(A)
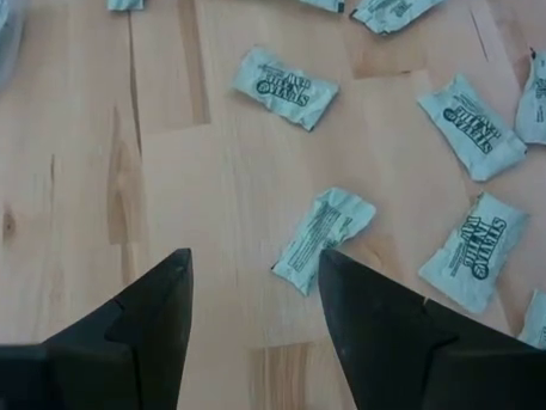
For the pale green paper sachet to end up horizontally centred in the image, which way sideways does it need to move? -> left
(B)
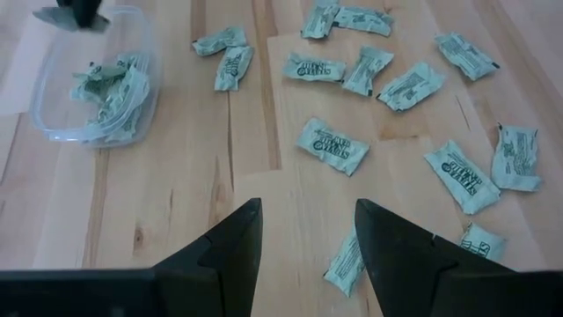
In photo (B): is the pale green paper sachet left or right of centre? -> right
